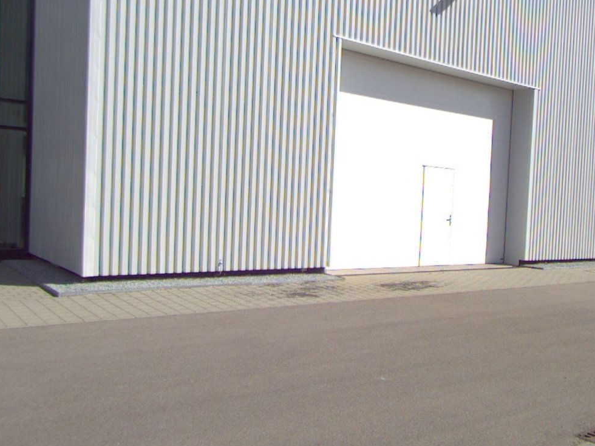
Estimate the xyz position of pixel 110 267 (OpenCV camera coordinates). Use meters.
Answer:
(-2.83, 0.65, 9.09)

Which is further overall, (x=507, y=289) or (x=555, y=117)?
(x=555, y=117)

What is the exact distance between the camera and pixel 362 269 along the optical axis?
40.4 ft

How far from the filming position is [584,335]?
7467 mm

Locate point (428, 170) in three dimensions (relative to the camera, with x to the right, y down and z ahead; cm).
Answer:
(310, -118, 1401)

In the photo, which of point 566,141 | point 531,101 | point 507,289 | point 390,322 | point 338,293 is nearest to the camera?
point 390,322

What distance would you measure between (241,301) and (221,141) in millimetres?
3051

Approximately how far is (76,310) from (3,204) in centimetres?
566

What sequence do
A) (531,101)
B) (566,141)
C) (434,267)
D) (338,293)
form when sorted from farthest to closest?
(566,141) → (531,101) → (434,267) → (338,293)

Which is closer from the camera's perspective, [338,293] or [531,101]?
[338,293]

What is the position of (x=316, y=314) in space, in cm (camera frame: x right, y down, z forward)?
(24, 113, 771)

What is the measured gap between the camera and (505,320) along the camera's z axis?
7.90 m

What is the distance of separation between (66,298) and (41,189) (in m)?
3.76

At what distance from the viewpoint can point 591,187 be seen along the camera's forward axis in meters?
17.1

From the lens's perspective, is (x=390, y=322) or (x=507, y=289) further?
(x=507, y=289)

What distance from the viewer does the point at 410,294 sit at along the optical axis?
9462 millimetres

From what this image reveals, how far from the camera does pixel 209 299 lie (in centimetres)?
830

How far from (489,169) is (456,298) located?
22.8 ft

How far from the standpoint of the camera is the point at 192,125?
980 centimetres

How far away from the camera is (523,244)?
15.2 m

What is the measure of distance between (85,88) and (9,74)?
5802 millimetres

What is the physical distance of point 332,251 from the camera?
41.0ft

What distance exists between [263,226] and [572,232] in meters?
10.2
